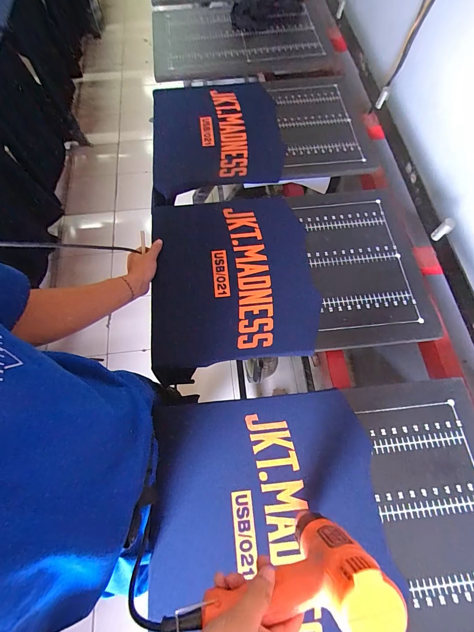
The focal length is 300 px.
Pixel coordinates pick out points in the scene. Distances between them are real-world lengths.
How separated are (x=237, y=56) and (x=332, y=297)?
101.9cm

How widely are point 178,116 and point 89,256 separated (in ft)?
3.99

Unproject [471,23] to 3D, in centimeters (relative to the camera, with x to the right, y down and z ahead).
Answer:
(64.5, -80.7, 81.7)

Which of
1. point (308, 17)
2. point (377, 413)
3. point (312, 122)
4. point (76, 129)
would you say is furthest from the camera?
point (76, 129)

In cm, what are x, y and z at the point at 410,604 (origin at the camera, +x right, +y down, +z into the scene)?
(26.4, 43.8, 45.0)

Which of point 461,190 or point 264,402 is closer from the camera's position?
point 264,402

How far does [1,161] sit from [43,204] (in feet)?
0.63

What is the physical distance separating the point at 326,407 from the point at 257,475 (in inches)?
6.74

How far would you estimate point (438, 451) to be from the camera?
529 mm

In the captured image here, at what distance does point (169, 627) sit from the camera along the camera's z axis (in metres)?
0.28

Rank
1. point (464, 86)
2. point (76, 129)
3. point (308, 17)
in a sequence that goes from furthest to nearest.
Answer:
point (76, 129)
point (308, 17)
point (464, 86)

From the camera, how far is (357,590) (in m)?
0.27

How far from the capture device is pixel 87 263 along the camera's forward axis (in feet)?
6.12

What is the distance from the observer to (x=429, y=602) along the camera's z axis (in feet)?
1.48

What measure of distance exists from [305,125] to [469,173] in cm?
90.7

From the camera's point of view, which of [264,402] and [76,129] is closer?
[264,402]

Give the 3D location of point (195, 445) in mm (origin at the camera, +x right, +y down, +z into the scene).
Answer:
(-74, 233, 536)

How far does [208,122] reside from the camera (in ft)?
3.04

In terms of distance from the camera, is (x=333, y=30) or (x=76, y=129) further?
(x=76, y=129)

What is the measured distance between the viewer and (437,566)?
46.5 cm

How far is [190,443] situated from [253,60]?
127.6 cm

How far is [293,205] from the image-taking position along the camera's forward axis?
29.97 inches

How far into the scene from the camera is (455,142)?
4.073 ft
